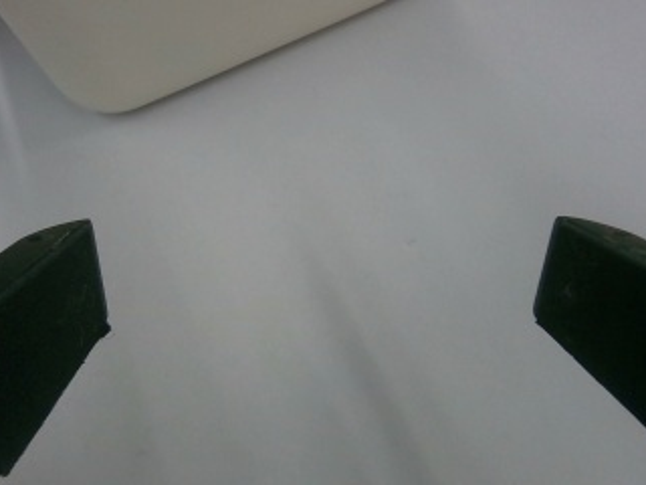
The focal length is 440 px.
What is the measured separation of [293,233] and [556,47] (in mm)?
192

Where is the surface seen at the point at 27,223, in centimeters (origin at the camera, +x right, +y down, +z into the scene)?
(-15.0, -1.0, 21.0)

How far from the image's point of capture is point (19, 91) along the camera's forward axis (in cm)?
24.4

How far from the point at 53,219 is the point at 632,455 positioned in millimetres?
273

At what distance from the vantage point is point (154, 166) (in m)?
0.224

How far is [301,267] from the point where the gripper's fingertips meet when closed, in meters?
0.092

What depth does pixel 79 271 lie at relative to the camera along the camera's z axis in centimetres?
7.8

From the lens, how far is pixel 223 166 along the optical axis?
0.739 feet

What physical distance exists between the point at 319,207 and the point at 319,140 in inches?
1.57

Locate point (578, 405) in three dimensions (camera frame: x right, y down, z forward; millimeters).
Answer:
(102, 65, 184)

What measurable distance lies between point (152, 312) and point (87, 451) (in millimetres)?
61

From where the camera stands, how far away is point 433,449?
0.575 feet

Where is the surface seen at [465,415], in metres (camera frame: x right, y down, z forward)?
(0.057, 0.069, 0.181)

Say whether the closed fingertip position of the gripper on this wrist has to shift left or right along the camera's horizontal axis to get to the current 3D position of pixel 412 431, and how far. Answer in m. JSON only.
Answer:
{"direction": "right", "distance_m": 0.036}

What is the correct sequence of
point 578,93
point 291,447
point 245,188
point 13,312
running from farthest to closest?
1. point 578,93
2. point 245,188
3. point 291,447
4. point 13,312

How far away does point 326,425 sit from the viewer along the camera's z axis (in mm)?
177

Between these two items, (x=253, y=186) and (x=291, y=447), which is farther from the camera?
(x=253, y=186)

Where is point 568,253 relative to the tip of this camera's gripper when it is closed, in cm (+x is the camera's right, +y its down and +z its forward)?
(4.5, -0.4, -2.8)

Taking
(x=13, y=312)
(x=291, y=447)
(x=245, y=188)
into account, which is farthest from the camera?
(x=245, y=188)

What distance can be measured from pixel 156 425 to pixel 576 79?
0.912 ft

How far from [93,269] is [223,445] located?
0.388 feet

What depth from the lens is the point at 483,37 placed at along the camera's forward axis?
0.267 metres

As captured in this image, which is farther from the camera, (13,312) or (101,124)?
(101,124)

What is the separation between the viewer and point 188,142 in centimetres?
23.1

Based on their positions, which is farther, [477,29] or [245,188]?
[477,29]

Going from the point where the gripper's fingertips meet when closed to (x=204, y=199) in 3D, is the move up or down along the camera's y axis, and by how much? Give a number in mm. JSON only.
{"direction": "up", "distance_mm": 28}

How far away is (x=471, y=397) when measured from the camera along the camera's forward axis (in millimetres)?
184
